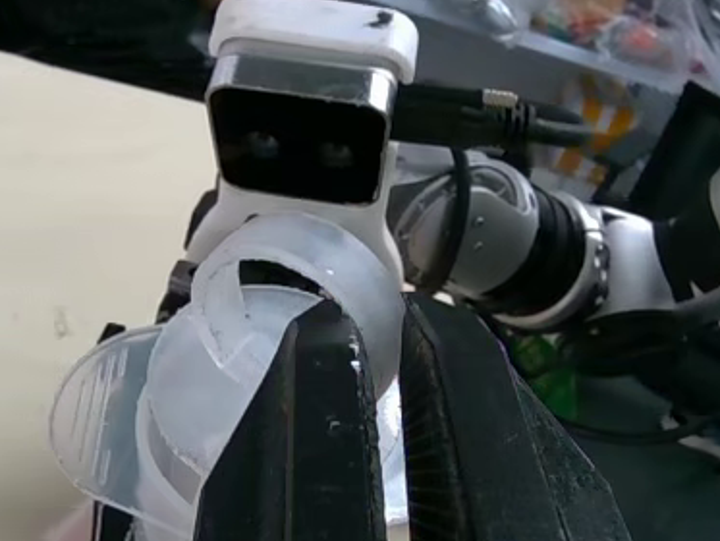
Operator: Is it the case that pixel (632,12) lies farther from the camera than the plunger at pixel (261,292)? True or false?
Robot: True.
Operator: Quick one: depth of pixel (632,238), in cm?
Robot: 36.7
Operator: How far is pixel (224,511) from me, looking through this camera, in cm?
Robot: 6.4
